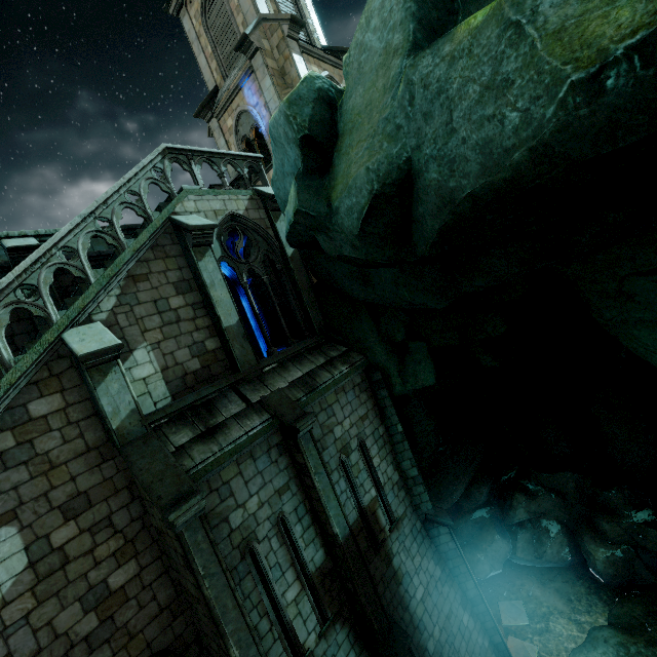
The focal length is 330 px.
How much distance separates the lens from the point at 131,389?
6918mm

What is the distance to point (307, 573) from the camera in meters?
8.18

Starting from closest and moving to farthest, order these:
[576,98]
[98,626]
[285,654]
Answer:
1. [576,98]
2. [98,626]
3. [285,654]

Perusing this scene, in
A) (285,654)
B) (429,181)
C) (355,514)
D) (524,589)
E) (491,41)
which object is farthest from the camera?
(524,589)

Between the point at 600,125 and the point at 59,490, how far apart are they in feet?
30.5

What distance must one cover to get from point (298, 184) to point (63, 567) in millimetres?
8299

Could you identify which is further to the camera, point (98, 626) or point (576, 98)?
point (98, 626)

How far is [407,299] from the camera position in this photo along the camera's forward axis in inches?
284

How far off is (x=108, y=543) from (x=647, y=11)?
33.0ft

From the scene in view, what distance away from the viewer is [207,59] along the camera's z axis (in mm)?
17047

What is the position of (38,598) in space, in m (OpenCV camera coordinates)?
(-4.97, 4.64, 5.63)

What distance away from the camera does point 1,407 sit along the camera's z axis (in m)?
5.82

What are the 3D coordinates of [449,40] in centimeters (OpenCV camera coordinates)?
(133, -317, 361)

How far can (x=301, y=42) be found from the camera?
1461 centimetres

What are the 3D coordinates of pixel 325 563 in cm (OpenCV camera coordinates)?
(-7, 612, 857)

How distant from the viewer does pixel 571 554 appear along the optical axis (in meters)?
15.9

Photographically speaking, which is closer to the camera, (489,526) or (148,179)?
(148,179)

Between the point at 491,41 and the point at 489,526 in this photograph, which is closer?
the point at 491,41

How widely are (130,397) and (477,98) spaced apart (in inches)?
303

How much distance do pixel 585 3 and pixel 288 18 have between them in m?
15.2

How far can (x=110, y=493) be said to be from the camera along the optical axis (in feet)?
21.7

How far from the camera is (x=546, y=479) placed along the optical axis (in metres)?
16.8

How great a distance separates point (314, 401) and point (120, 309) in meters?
5.37
